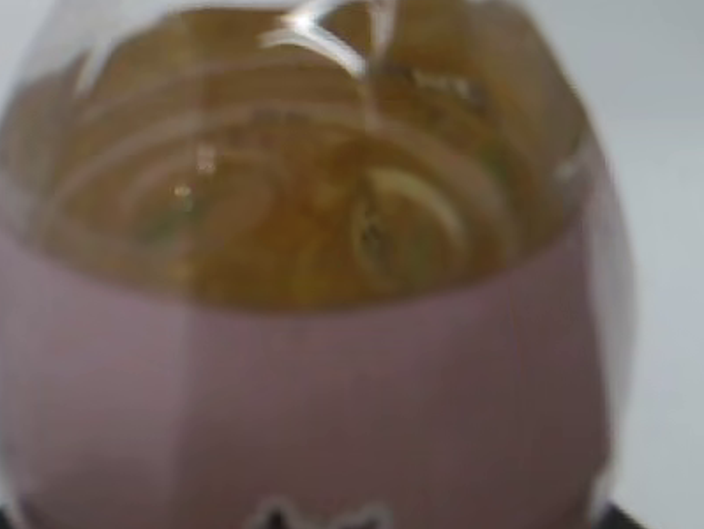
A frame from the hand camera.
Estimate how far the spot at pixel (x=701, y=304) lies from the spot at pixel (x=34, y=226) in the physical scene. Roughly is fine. 0.23 metres
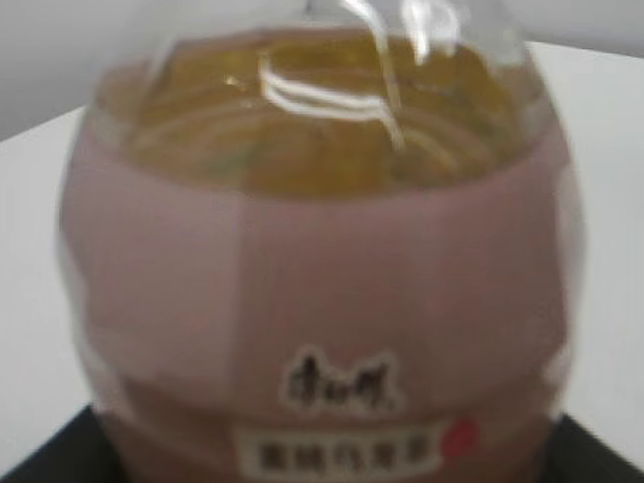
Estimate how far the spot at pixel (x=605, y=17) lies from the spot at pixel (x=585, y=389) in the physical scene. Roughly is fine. 0.44 metres
